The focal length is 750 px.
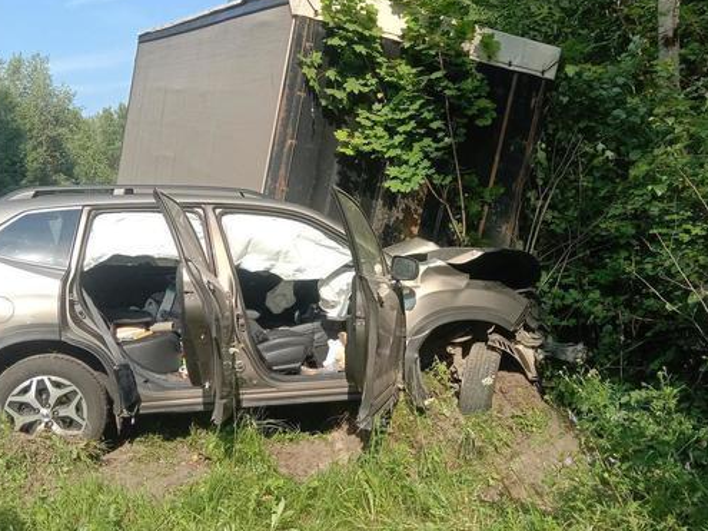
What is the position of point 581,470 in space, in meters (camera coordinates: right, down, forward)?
(1.18, 1.06, 3.93)

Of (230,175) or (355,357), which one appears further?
(230,175)

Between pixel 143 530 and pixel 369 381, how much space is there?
4.25ft

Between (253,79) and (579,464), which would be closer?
(579,464)

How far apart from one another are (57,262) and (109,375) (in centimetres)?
76

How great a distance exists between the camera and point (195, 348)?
4265 millimetres

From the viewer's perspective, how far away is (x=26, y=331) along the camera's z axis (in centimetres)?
444

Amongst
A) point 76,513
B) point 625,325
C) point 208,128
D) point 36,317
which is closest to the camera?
point 76,513

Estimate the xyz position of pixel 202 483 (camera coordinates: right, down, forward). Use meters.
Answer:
(-0.79, 1.13, 4.01)

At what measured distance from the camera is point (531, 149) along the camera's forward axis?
273 inches

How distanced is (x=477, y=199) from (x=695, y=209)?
81.3 inches

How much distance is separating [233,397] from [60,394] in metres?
1.05

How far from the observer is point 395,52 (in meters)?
6.74

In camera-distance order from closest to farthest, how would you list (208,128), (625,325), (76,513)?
(76,513) → (625,325) → (208,128)

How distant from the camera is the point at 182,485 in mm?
4124

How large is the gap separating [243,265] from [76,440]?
1.57m

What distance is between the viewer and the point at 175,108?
8.12m

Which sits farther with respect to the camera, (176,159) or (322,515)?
(176,159)

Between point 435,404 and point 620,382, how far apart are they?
1641mm

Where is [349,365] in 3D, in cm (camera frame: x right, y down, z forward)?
(-2, 60, 459)

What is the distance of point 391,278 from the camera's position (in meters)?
4.29

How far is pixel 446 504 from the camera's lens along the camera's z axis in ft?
11.9

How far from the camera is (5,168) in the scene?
175 ft
